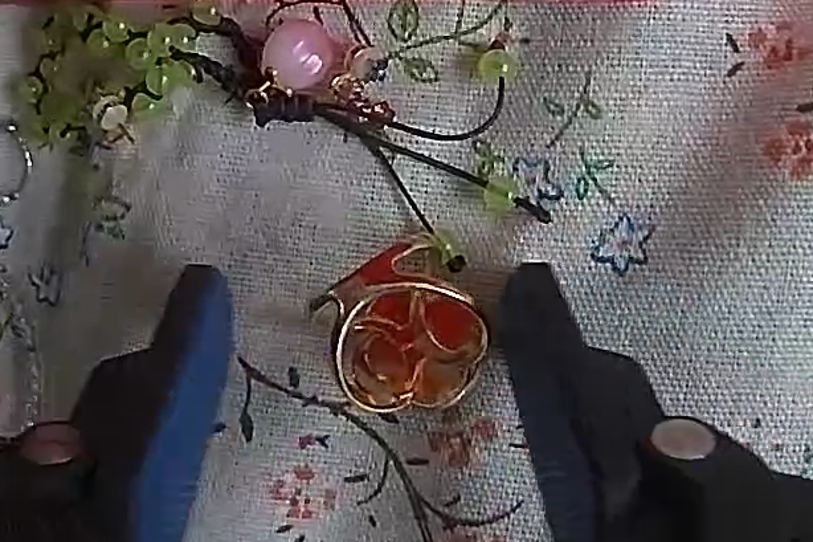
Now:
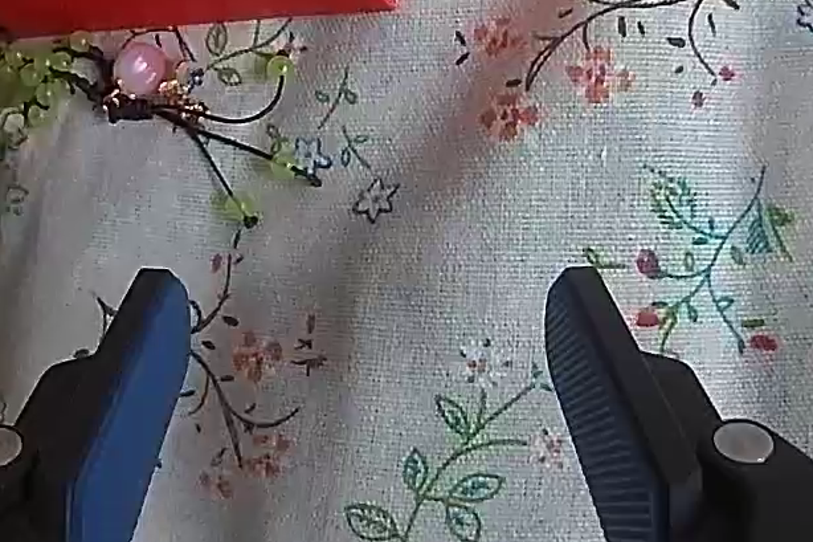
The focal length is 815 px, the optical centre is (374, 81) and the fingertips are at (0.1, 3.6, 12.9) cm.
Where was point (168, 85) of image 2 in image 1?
[341, 79]
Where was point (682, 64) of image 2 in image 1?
out of view
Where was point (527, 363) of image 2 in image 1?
[799, 447]
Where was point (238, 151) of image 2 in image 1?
[435, 171]
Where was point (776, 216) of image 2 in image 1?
out of view
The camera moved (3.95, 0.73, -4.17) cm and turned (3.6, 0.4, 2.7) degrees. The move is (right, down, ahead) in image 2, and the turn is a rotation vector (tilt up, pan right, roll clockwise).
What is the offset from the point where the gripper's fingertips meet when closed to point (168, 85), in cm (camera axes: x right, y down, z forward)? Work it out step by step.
Same point in image 1: (341, 79)
Lens distortion: small
With the camera's turn undone = (341, 79) rotated by (-3.6, -0.4, -2.7) degrees = (336, 132)
Parallax in x = 336 - 168 = 168 px
Pixels from centre = 336 - 374 = -38 px
Depth = (focal length · move right - pixels from centre · move ahead) / parallax = (815 · 3.95 - (-38) · (-4.17)) / 168 = (3219.25 - 158.46) / 168 = 3060.79 / 168 = 18.2 cm
Right of the camera = (x - centre x) · depth / focal length = (168 - 374) · 18.2 / 815 = -4.6 cm
Down from the camera = (y - centre y) · depth / focal length = (85 - 81) · 18.2 / 815 = 0.1 cm
Offset = (right, down, depth) - fingertips = (-4.6, 0.1, 18.2) - (0.1, 3.6, 12.9) = (-4.7, -3.5, 5.3) cm
Would closing now pinch that exact spot? no
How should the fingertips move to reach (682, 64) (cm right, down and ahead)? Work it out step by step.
Same point in image 1: out of view, so can't triangulate
Depth by eye ≈ 14.8 cm
Right of the camera ≈ 5.9 cm
Down from the camera ≈ -0.3 cm
Offset = (right, down, depth) - fingertips = (5.9, -0.3, 14.8) - (0.1, 3.6, 12.9) = (5.8, -3.9, 1.9) cm
Would closing now pinch that exact spot? no
